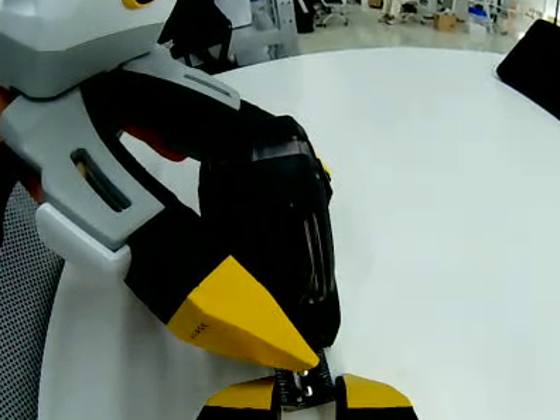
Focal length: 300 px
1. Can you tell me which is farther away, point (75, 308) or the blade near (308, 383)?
point (75, 308)
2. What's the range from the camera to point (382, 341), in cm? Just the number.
13.1
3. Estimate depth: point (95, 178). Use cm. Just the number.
9.1
